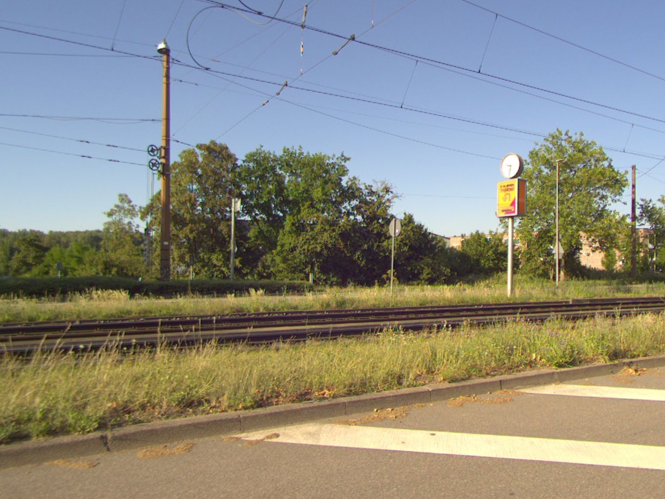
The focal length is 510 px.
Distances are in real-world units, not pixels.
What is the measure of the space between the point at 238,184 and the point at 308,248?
301 inches

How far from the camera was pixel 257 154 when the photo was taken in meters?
43.9

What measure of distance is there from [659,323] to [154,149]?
78.2 ft

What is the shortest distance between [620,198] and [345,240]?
25.5 metres

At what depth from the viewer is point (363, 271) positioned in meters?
43.7

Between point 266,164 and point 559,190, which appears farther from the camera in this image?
point 559,190

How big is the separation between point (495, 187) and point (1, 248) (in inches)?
2635

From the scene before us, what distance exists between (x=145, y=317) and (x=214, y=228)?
1202 inches

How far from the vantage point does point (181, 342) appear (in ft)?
28.5

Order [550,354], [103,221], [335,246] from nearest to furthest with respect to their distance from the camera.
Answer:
[550,354] < [335,246] < [103,221]

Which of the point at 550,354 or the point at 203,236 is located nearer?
the point at 550,354

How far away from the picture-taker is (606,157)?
45904 mm

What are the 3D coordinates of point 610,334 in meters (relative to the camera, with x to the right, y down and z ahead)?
(4.65, 1.36, 8.30)

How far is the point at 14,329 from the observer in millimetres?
10201

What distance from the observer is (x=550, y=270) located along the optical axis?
49073 millimetres

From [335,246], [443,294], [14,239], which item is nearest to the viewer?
[443,294]

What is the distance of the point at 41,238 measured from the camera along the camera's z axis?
226ft

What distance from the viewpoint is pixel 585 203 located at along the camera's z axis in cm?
4395

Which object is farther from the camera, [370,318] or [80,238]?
[80,238]

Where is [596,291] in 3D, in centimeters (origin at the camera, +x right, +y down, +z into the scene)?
(1097, 168, 2072)

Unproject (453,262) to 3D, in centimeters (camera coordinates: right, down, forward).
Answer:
(1170, 118, 4855)

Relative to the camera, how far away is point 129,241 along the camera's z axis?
53.1 m

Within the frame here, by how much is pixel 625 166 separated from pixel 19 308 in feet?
156
